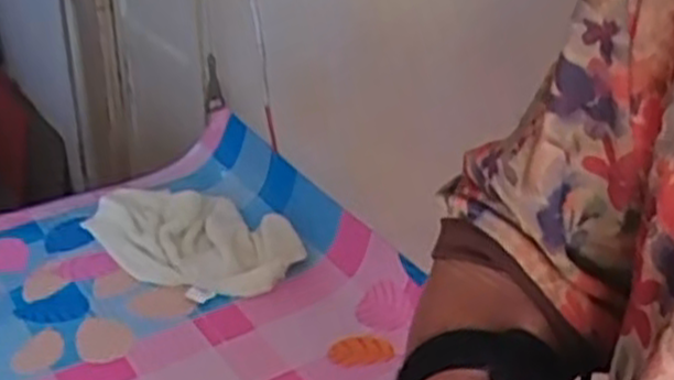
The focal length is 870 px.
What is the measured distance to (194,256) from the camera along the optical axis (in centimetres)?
104.4

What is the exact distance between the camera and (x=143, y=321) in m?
0.989

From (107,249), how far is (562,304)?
0.844 metres

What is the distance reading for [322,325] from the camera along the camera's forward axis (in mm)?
978

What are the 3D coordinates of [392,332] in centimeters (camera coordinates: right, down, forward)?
(6.1, 15.6, 95.1)

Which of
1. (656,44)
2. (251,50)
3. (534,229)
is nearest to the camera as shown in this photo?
(656,44)

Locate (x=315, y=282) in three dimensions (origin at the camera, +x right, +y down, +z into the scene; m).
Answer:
(-0.026, 0.110, 1.031)

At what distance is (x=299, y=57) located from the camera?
107.2 cm

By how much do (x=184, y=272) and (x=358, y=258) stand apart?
8.14 inches

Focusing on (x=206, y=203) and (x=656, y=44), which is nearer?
(x=656, y=44)

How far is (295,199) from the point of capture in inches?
43.60

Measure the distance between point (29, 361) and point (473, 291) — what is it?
0.731 meters

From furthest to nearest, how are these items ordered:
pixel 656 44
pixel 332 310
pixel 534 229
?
pixel 332 310 > pixel 534 229 > pixel 656 44

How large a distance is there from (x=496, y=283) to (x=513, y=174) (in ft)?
0.161

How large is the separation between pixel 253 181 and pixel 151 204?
0.137 meters

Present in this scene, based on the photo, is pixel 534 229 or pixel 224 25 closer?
pixel 534 229

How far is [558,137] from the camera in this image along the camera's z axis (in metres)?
0.292

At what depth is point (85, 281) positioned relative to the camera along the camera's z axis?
103.8 centimetres

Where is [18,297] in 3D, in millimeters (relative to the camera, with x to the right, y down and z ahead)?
(-375, 127, 1015)

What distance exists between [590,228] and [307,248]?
782 millimetres

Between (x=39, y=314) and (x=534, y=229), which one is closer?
(x=534, y=229)

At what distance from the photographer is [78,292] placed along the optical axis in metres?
1.024

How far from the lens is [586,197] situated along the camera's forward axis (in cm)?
31.2
